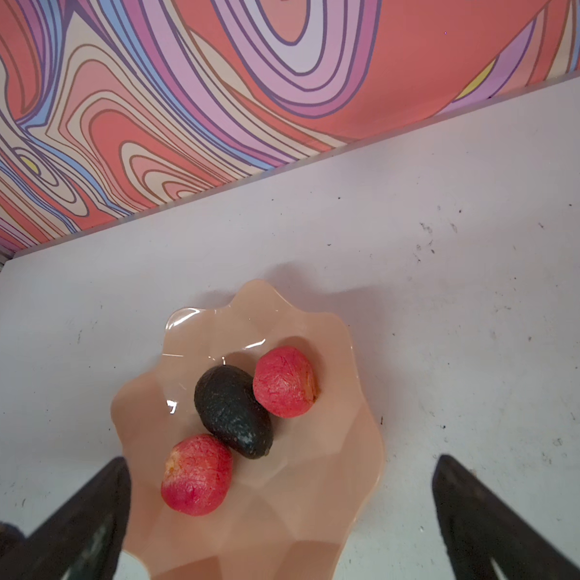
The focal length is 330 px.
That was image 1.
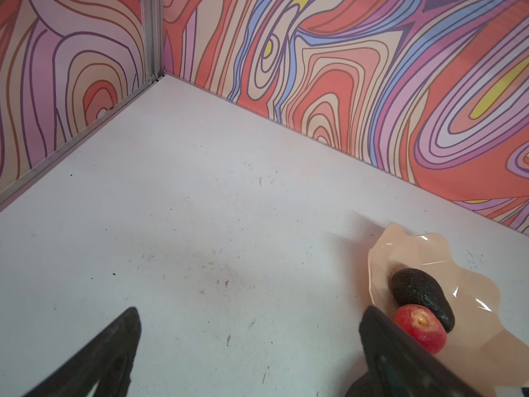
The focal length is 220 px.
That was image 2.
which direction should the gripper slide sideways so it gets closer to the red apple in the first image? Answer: Left.
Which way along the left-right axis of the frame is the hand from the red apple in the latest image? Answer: Left.
